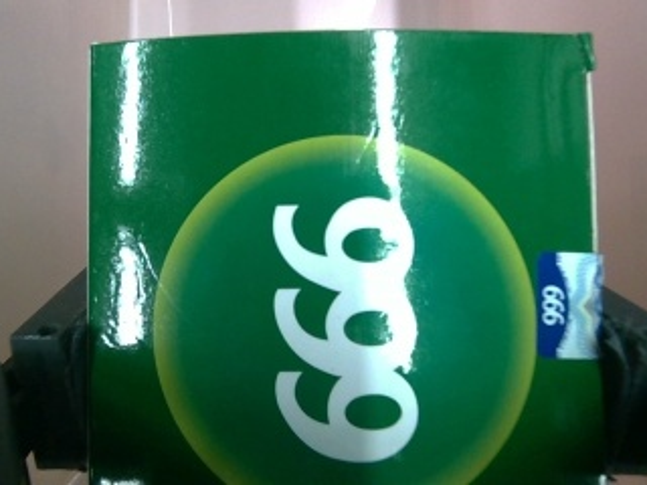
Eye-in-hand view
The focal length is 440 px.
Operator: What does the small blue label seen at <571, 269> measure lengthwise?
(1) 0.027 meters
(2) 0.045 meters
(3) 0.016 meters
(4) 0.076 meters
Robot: (3)
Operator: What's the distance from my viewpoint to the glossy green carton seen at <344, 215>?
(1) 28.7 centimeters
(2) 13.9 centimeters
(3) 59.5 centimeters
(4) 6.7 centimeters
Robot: (4)
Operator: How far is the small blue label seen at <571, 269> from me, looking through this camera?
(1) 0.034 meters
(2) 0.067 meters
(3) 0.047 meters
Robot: (2)
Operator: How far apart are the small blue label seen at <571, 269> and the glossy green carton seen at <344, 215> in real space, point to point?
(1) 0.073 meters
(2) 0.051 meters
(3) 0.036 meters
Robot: (3)
